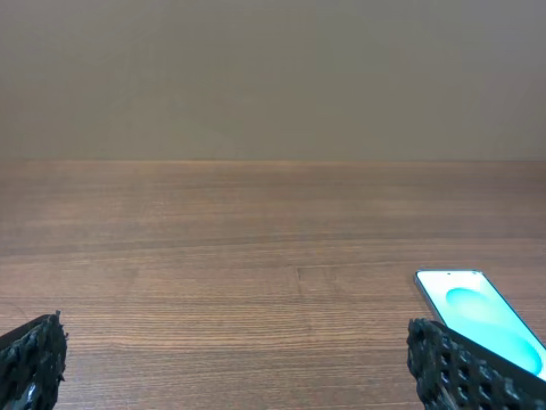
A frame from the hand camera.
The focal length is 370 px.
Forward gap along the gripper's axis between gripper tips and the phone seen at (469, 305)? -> 18.9 centimetres
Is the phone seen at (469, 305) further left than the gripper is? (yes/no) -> no
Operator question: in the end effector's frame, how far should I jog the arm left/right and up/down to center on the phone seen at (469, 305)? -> right by 20.5 centimetres, down by 15.5 centimetres
